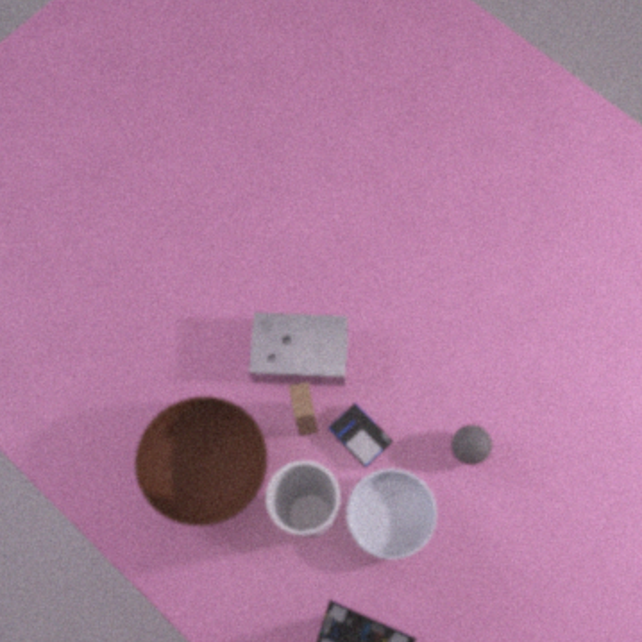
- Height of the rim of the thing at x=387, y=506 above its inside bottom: 0.02 m
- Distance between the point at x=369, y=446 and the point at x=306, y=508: 0.09 m
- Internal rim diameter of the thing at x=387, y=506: 0.09 m
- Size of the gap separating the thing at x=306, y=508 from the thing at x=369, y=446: 0.05 m
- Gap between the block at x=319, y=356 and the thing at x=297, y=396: 0.02 m
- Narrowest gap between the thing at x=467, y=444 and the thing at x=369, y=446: 0.06 m
